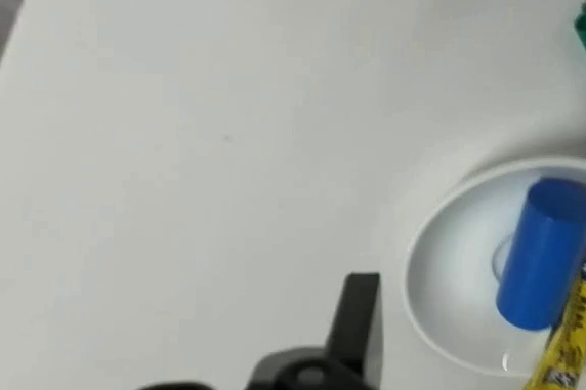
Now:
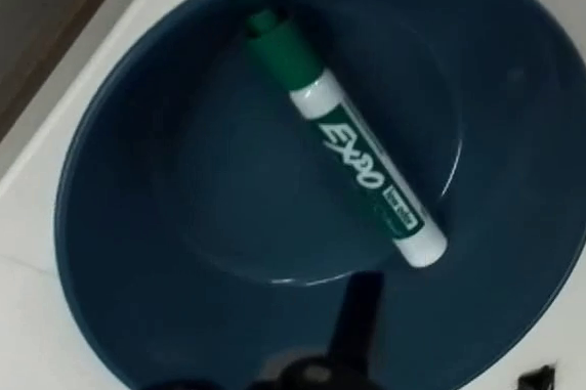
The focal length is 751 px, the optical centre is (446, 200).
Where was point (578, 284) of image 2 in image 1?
out of view
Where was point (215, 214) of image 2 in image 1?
out of view
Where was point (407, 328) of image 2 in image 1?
out of view
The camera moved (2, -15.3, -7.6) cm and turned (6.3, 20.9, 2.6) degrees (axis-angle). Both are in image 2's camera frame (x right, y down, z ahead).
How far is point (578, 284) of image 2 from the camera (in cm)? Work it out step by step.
Same point in image 1: out of view, so can't triangulate
Estimated depth ~ 39.0 cm
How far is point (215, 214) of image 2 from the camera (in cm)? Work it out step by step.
Same point in image 1: out of view, so can't triangulate
Estimated depth ~ 28.3 cm
